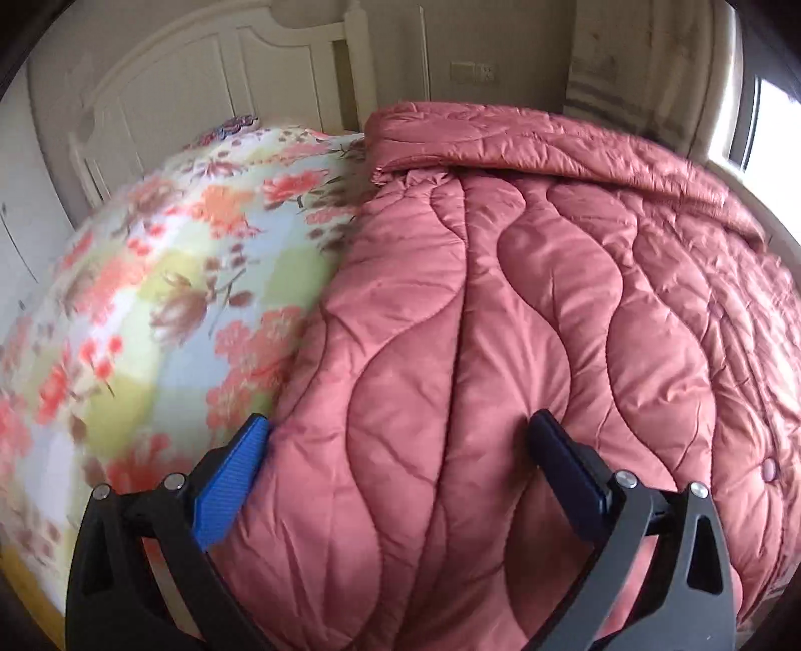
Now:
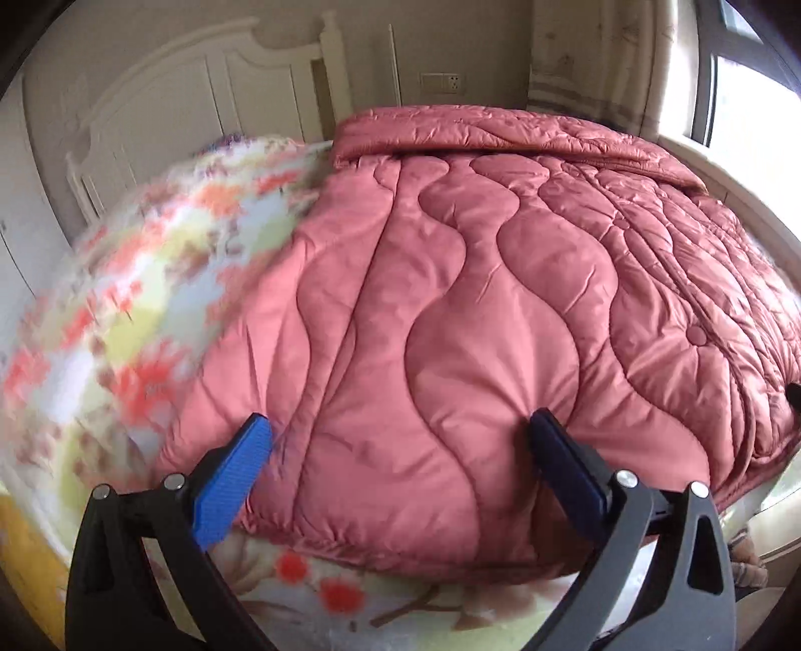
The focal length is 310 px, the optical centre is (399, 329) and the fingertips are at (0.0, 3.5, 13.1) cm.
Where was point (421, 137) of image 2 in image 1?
[490, 154]
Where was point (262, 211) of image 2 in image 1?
[275, 233]
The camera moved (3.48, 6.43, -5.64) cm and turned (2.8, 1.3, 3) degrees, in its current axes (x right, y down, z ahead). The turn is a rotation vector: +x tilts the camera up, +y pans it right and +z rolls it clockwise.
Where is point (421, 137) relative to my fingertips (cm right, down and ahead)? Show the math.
Match in image 1: (490, 154)
Lens distortion: too large to triangulate
Depth ≈ 26.3 cm
Right of the camera ≈ 2.2 cm
Down from the camera ≈ -18.9 cm
From the fingertips = (right, down, depth) - fingertips = (2.2, -18.9, 26.3) - (0.0, 3.5, 13.1) = (2.2, -22.4, 13.2) cm
If I closed now, would that point be between the fingertips? no
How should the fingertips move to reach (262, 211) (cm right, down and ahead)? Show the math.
Match in image 1: (275, 233)
Lens distortion: too large to triangulate
Depth ≈ 28.6 cm
Right of the camera ≈ -14.4 cm
Down from the camera ≈ -12.4 cm
From the fingertips = (right, down, depth) - fingertips = (-14.4, -12.4, 28.6) - (0.0, 3.5, 13.1) = (-14.4, -15.9, 15.5) cm
If I closed now, would that point be between the fingertips? no
